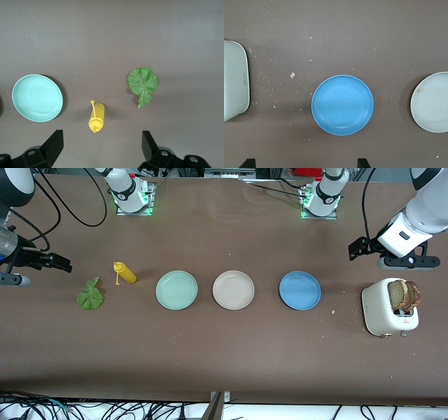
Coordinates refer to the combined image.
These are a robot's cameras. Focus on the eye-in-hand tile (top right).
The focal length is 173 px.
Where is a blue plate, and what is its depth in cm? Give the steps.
Pixel: (342, 104)
Edge pixels: (311, 105), (373, 105)
Apparent size = 373 - 311 = 62 px
Real size: about 20.0 cm
Distance = focal length * real size / apparent size = 173 * 20.0 / 62 = 55.8 cm
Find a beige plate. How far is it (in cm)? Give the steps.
Pixel: (437, 102)
Edge pixels: (434, 73), (434, 132)
Apparent size = 132 - 73 = 59 px
Real size: about 19.3 cm
Distance = focal length * real size / apparent size = 173 * 19.3 / 59 = 56.6 cm
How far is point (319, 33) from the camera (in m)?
0.54
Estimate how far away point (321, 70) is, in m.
0.56
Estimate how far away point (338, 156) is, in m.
0.61
